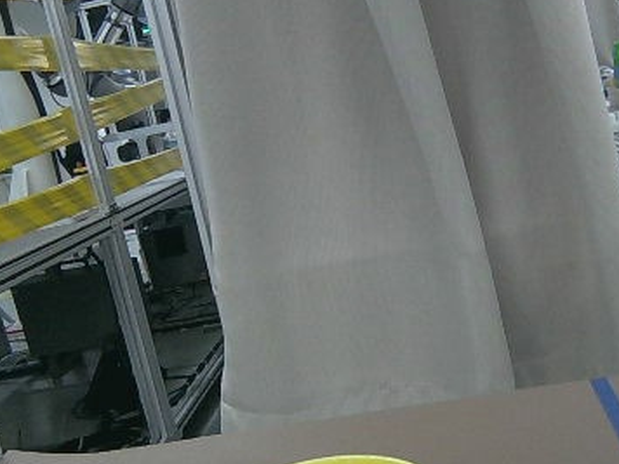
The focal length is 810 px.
How much distance separates the camera from the point at (496, 56)? Tell me briefly. -> 39.0 in.
Can you tell how far the point at (291, 398) is from the camera? Tell me briefly. -> About 42.5 in from the camera.
How far away does the point at (254, 219) sit from the point where this was shot? Answer in a sentence. -> The point at (254, 219) sits about 41.7 in away.
Camera-to-point at (430, 89) range? Answer in a sentence. -> I'd estimate 37.3 in.
please estimate depth for the point at (412, 42)
Tell me briefly. -> Somewhere near 37.0 in.
At what distance from the camera does the point at (301, 178) appear? Answer in a sentence. -> It's roughly 41.5 in from the lens.
